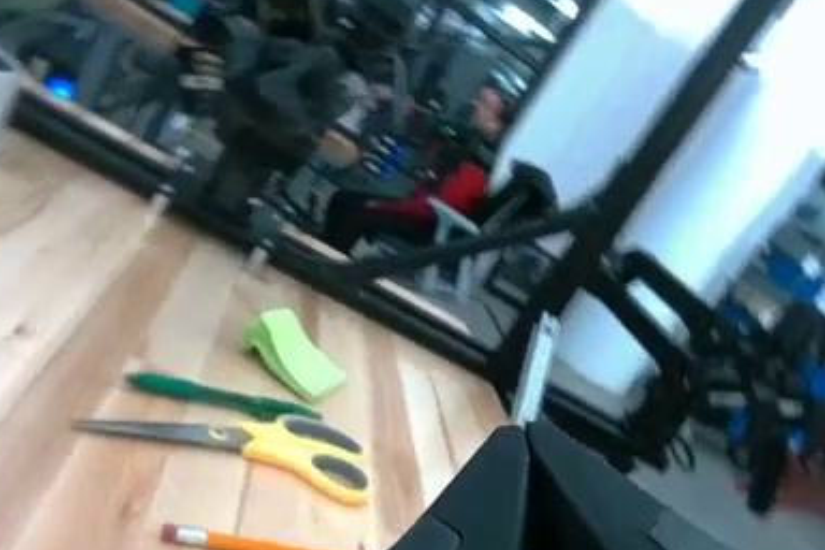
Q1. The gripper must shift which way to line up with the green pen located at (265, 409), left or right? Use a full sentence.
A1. Relative to the gripper, the green pen located at (265, 409) is on the left.

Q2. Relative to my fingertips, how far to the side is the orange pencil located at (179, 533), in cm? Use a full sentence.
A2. Relative to the jaws, the side-to-side position of the orange pencil located at (179, 533) is 14 cm left.

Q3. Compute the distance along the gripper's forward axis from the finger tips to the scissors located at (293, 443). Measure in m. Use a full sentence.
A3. Along where the gripper points, the separation between its tips and the scissors located at (293, 443) is 0.32 m.

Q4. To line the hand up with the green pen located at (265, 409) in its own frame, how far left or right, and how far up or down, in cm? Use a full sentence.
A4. Aligning the claw with the green pen located at (265, 409) in the tool frame takes 14 cm left and 16 cm down.

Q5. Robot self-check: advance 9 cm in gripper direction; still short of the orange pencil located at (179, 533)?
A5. Yes.

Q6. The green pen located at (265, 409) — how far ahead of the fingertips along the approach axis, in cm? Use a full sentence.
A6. In the gripper's forward direction, the gap from the tips to the green pen located at (265, 409) measures 34 cm.

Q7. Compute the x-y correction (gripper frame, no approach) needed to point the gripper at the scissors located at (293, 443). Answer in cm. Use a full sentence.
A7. Aligning the claw with the scissors located at (293, 443) in the tool frame takes 12 cm left and 17 cm down.

